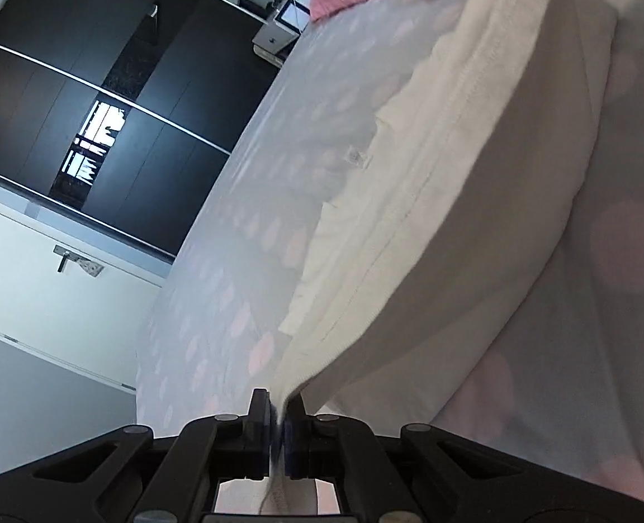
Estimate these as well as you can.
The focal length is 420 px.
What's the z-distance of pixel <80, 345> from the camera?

243.2 cm

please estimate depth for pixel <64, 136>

214.2 cm

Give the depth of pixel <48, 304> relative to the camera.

228.6 cm

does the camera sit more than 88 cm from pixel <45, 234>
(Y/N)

Y

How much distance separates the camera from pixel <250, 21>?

238.3 cm

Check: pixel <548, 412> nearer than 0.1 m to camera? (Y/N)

N

